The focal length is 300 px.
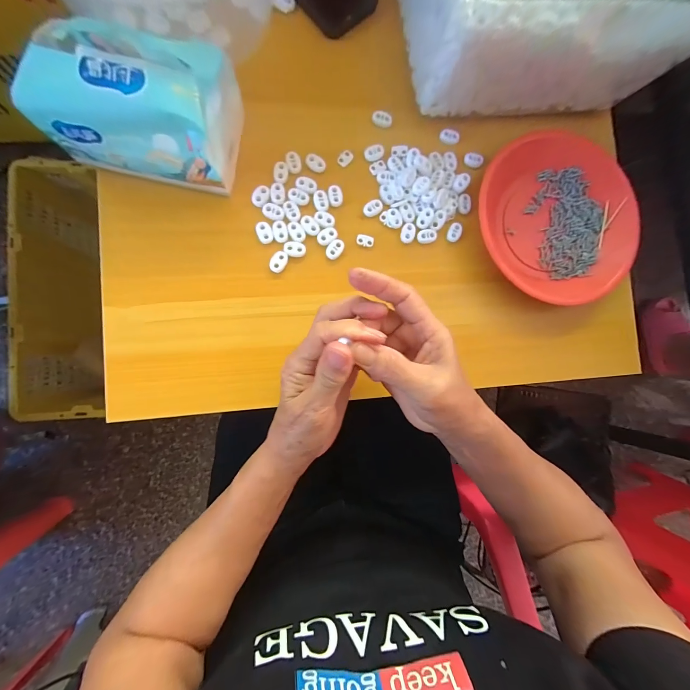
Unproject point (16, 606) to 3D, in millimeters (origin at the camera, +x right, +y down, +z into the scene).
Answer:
(-786, 627, 710)

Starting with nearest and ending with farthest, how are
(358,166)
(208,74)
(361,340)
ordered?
1. (361,340)
2. (208,74)
3. (358,166)

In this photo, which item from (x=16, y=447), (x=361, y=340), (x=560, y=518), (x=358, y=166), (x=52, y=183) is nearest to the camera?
(x=361, y=340)

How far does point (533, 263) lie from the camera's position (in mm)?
350

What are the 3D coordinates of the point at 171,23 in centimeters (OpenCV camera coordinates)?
(-17.7, -32.7, 30.2)

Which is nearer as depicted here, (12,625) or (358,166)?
(358,166)

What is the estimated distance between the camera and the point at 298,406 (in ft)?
0.73

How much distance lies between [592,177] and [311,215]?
13.55 inches

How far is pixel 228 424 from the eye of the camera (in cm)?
42.6

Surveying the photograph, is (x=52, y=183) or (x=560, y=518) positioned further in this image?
(x=52, y=183)

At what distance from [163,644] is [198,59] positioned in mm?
452

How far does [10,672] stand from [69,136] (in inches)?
46.35

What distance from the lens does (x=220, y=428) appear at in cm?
42.9

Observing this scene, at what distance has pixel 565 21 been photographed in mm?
242

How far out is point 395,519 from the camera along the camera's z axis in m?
0.45

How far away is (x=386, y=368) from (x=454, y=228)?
215 millimetres

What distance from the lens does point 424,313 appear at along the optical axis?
0.731ft

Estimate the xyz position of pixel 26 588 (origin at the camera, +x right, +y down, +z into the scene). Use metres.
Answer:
(-0.769, 0.587, 0.715)

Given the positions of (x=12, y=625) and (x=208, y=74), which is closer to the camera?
(x=208, y=74)

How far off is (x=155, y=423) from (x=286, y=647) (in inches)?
28.72

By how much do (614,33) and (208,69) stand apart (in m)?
0.35

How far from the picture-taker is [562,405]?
0.54 meters

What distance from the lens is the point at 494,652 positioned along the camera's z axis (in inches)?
7.77
